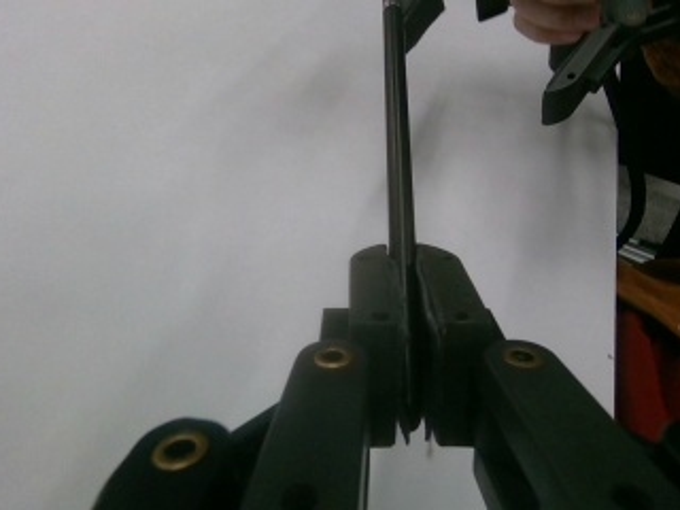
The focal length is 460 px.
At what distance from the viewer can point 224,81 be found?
1.025ft

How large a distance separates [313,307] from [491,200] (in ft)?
0.445

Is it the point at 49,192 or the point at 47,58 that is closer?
the point at 49,192

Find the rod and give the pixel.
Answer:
[396,128]

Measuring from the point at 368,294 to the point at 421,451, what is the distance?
10.8 centimetres

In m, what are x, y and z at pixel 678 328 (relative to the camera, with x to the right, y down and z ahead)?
(0.219, 0.047, 0.287)

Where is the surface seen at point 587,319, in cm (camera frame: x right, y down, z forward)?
(12.2, 3.2, 22.2)

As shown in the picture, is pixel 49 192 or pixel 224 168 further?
pixel 224 168

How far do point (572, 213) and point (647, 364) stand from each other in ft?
0.336

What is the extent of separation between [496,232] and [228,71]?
21.2 cm

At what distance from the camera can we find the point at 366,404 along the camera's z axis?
0.063 m

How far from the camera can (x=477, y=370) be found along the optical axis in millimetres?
74

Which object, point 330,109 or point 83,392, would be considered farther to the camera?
point 330,109

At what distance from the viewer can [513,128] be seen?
332 mm

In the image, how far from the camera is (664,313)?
298mm

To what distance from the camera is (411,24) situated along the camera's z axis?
23.5 centimetres

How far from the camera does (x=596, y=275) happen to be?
24.4cm

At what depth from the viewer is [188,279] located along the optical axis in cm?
20.4
